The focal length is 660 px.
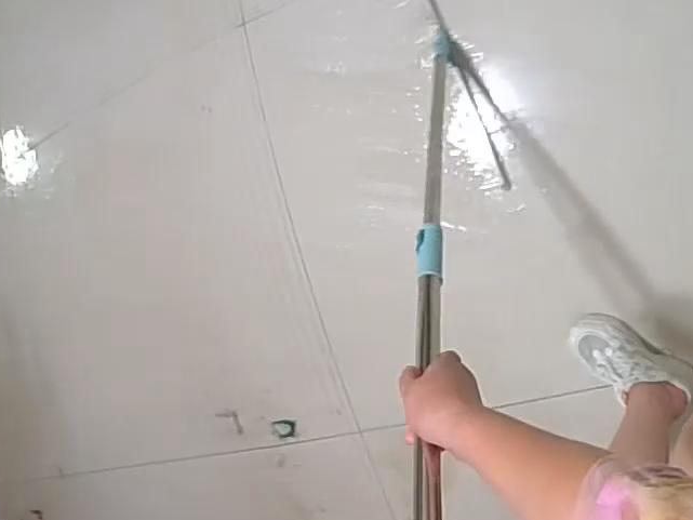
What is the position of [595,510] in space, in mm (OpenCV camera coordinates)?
(119, 126, 296)

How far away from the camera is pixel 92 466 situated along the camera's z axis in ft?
5.282

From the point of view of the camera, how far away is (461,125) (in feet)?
3.497

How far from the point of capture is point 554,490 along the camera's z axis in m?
0.352

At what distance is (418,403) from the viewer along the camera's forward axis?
49.6 centimetres

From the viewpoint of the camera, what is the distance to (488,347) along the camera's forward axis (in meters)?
1.039

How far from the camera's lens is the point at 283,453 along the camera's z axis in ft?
4.364

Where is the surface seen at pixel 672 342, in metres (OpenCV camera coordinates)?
(0.522, 0.131, 0.969)

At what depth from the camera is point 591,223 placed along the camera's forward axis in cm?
101.6

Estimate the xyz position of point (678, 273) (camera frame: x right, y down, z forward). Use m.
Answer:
(0.520, 0.016, 0.951)

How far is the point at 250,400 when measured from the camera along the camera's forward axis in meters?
1.364

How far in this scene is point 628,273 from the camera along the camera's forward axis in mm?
995
